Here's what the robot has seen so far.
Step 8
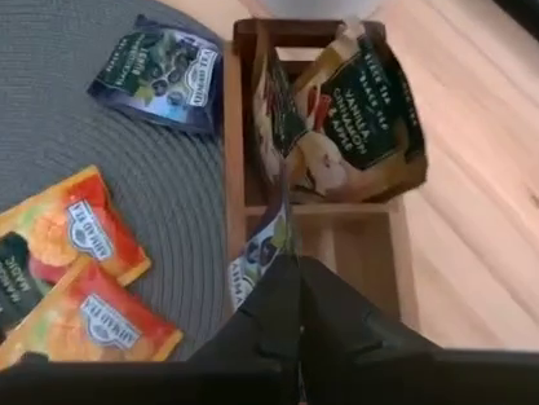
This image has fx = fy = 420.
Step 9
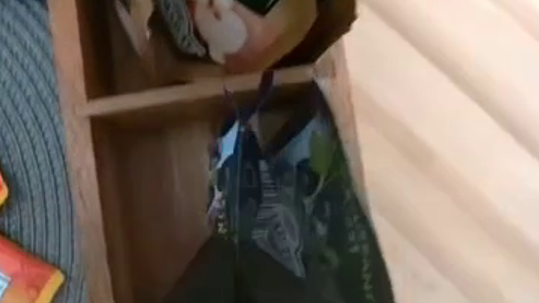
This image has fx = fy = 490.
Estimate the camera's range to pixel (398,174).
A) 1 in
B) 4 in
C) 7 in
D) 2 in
C
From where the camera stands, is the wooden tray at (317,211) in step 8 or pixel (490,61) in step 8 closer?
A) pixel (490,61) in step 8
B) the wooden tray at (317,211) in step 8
B
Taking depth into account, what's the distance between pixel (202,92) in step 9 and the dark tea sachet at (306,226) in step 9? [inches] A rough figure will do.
2 in.
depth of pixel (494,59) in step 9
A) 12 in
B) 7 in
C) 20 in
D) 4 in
B
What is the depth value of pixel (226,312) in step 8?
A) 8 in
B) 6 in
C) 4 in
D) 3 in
A
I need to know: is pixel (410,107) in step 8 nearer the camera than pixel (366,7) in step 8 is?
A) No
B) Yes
B
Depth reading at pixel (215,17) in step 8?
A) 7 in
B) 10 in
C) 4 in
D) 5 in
B
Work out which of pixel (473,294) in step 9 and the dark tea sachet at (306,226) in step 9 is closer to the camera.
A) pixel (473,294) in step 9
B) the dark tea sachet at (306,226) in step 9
B
